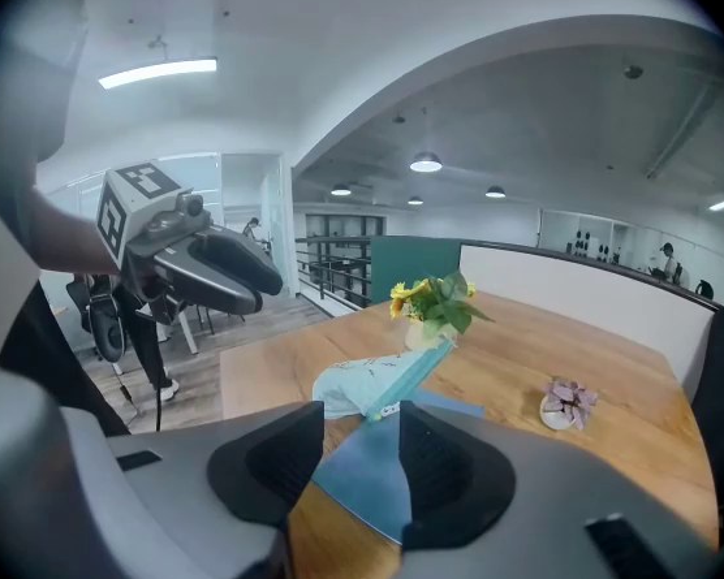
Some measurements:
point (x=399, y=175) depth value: 4.8 m.
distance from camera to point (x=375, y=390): 0.2 m.
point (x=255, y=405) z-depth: 0.3 m.
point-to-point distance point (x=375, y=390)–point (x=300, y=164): 3.4 m.
